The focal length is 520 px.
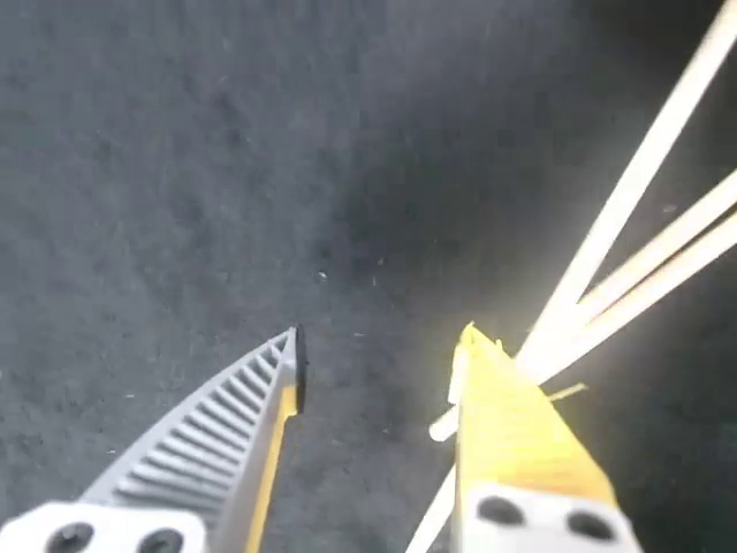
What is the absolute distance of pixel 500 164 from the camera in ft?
0.448

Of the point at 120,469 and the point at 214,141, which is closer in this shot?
the point at 120,469

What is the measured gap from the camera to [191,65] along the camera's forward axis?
133 mm

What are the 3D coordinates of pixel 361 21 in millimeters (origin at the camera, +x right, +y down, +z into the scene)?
(1, -61, 128)

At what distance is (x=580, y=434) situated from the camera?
0.512 ft

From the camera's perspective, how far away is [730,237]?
0.437ft

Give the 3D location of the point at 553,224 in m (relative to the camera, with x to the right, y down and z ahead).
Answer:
(0.053, -0.012, 0.140)

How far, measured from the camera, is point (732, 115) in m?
0.129

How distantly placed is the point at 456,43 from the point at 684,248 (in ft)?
0.257

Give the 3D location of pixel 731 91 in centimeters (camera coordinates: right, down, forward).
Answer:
(9.2, -4.4, 12.7)

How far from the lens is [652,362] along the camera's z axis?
0.149 m

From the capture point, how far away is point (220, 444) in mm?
90

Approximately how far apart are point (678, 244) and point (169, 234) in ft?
0.444

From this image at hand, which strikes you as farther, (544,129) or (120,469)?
(544,129)

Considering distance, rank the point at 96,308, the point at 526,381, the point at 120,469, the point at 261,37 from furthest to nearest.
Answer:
the point at 96,308 → the point at 261,37 → the point at 526,381 → the point at 120,469

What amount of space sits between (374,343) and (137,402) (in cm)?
7.6

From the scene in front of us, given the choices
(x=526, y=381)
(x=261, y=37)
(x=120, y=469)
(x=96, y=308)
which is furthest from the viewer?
(x=96, y=308)

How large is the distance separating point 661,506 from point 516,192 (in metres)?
0.109

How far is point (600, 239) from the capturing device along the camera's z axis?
0.457 feet

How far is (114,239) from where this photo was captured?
14.7 centimetres

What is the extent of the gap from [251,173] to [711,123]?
0.384ft

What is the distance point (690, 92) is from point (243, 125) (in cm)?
11.2

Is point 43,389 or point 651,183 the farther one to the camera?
point 43,389
